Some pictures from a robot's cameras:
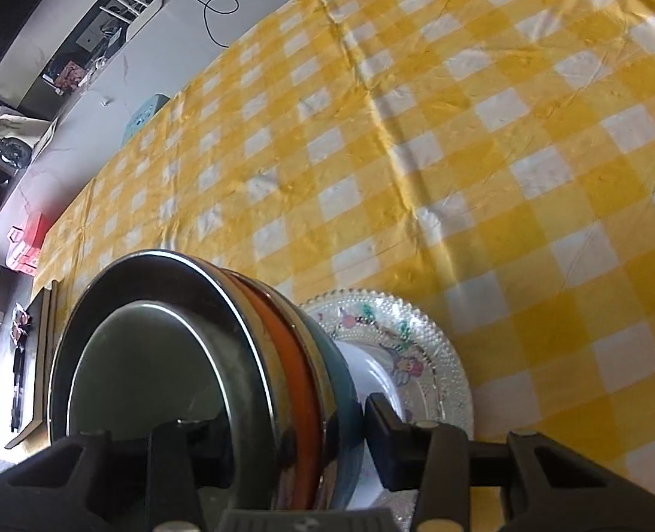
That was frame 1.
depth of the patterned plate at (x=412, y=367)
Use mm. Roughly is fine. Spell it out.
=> Two hundred thirteen millimetres.
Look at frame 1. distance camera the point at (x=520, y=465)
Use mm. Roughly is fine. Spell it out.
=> Seventy-three millimetres.
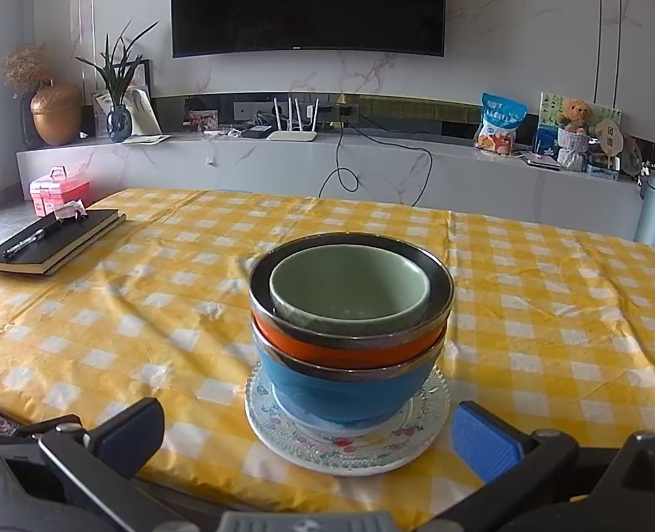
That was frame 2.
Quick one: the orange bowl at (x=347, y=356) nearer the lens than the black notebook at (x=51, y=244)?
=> Yes.
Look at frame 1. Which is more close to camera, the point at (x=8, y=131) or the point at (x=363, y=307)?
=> The point at (x=363, y=307).
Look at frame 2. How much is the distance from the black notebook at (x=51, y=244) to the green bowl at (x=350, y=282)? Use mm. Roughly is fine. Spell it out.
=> Four hundred sixty-three millimetres.
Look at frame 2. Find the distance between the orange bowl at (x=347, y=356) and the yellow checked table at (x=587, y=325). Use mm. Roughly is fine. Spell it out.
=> Three hundred forty millimetres.
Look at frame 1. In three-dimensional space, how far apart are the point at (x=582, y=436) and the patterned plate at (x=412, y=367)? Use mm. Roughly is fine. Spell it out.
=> Ninety millimetres.
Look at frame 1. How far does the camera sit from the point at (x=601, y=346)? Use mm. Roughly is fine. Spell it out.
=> One hundred seventy-six millimetres.
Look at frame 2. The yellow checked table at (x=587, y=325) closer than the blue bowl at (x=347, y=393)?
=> No.
